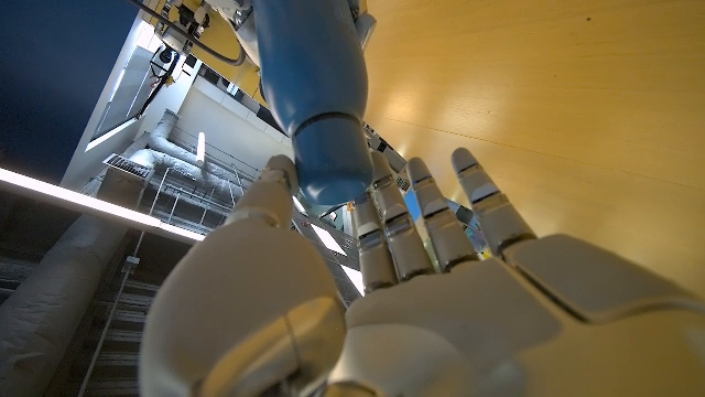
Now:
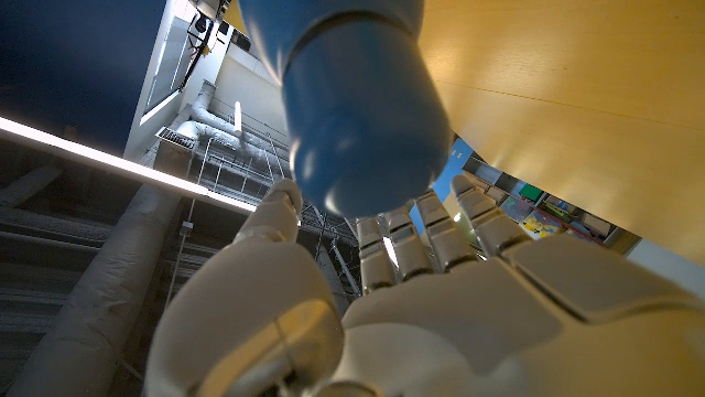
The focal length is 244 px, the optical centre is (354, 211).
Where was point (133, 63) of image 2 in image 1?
[85, 87]
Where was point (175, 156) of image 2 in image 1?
[124, 184]
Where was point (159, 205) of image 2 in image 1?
[98, 238]
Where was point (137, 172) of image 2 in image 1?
[76, 201]
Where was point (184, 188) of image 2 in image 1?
[132, 218]
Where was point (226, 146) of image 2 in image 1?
[185, 176]
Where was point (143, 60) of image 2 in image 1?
[96, 84]
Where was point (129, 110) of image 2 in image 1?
[73, 135]
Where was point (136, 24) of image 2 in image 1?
[92, 49]
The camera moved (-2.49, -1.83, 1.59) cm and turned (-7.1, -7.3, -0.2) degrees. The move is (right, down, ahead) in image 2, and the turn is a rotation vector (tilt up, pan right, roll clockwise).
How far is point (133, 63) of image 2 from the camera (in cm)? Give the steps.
Same point in image 1: (85, 87)
Lens distortion: small, but non-square pixels can throw off triangulation
Depth: about 334.3 cm
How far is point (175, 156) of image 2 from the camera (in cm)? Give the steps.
Same point in image 1: (124, 184)
Lens distortion: small
Without the rotation = (124, 184) rotated by (7.1, 7.3, 0.2) degrees = (173, 156)
Shift in x = 173 - 175 = -2 px, too small to triangulate
Depth: about 329.6 cm
